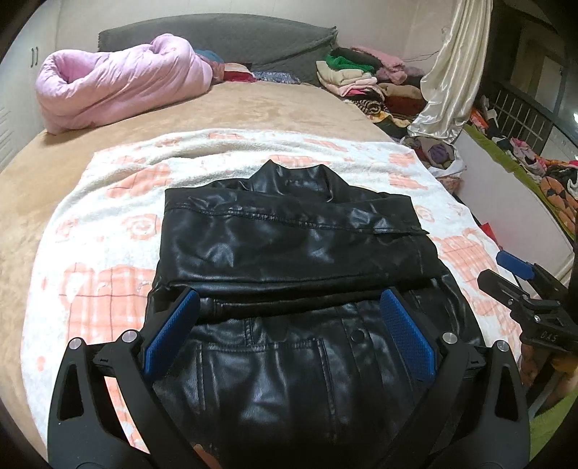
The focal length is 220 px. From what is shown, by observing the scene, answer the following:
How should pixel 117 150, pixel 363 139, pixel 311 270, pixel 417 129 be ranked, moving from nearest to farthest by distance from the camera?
pixel 311 270 < pixel 117 150 < pixel 363 139 < pixel 417 129

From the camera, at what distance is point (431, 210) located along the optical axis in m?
0.49

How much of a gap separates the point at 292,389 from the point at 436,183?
0.72 m

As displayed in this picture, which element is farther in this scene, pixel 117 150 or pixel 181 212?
pixel 117 150

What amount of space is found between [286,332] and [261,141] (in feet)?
1.54

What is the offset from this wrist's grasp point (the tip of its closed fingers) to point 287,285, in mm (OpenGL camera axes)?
(-2, -24, -105)

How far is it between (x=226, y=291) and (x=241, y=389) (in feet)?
0.34

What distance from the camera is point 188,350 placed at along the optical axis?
18.2 cm

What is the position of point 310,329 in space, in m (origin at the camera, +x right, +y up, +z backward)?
(0.022, -0.108, -0.226)

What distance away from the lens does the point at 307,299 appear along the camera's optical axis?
24.5 cm

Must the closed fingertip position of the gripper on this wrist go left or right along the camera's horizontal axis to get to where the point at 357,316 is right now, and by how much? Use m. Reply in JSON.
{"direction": "right", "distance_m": 0.082}

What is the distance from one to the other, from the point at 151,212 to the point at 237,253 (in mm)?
186

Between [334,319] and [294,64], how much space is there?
6.572 feet

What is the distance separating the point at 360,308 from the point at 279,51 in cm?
200.1

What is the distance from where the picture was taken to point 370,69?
1303 mm

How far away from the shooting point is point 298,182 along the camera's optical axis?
1.429 feet

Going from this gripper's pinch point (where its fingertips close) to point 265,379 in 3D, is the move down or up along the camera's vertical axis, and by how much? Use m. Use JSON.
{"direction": "down", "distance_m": 0.106}

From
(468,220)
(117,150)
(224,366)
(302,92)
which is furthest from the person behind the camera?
(302,92)

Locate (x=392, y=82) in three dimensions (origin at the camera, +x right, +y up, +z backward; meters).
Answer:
(0.815, 1.184, -1.333)

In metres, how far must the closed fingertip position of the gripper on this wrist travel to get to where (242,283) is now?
0.11

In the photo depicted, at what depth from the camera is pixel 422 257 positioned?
29.7 cm

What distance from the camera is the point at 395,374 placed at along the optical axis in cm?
19.0

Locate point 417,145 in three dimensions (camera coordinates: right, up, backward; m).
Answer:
(0.967, 0.653, -1.389)

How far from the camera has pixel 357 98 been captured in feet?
4.50

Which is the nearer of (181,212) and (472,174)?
(181,212)

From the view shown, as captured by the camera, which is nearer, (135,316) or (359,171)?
(135,316)

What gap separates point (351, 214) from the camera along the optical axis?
0.34 meters
